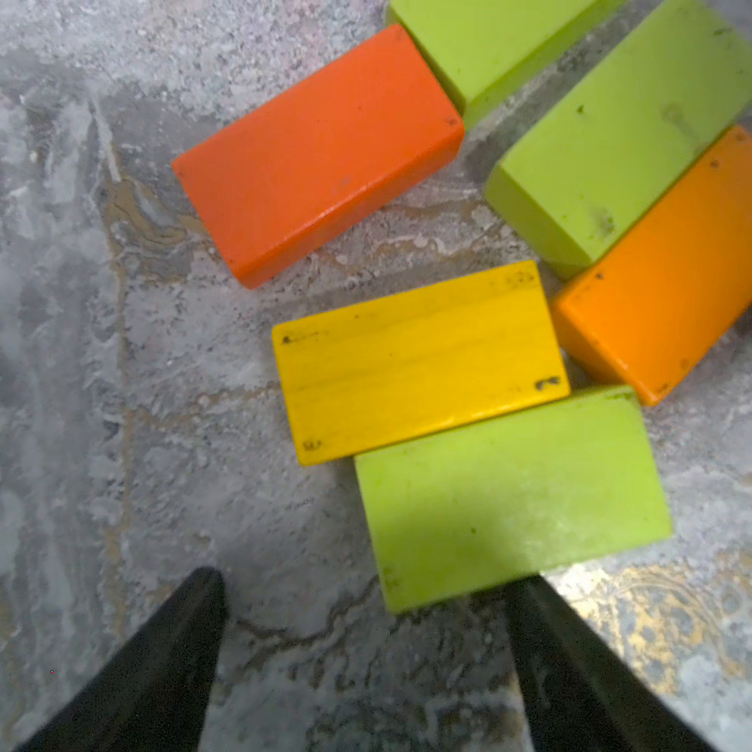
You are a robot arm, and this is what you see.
Prompt: Does the green block at (497, 499) lie on the left-hand or right-hand side of the gripper? Answer in JSON.
Response: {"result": "right"}

Prompt: What's the approach-axis offset to the orange block at (360, 131) from the fingertips, in m? A rough figure will do. Answer in JSON.
Response: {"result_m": 0.04}

Prompt: Shift the hand to face the orange block at (360, 131): how much over and up or down, in m? A rough figure will do. Answer in JSON. Count right and down as positive.
Response: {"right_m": 0.00, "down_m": -0.09}

Prompt: In this image, is the yellow block at (402, 366) less than 0.1 metres from the tips of the fingers? Answer in JSON.
Response: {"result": true}

Prompt: Up or down in the image to point at the green block at (497, 499)? Answer in JSON.
Response: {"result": "up"}

